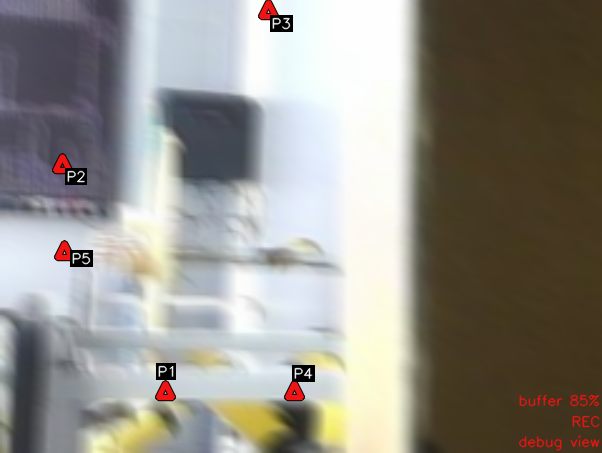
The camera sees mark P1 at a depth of 1.75 meters.
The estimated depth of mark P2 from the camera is 5.63 meters.
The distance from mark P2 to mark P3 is 1.31 meters.
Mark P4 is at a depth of 1.82 meters.
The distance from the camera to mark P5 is 5.66 meters.
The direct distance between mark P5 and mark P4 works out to 4.03 meters.
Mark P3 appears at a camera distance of 5.57 meters.
